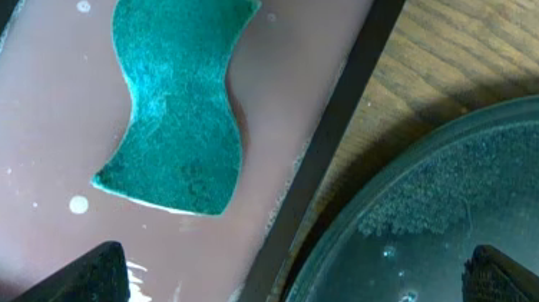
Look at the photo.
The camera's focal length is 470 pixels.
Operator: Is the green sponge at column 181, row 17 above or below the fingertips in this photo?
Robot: Above.
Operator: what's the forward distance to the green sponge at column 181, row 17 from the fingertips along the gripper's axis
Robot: 15.0 centimeters.
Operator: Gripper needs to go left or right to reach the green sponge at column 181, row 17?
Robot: Left.
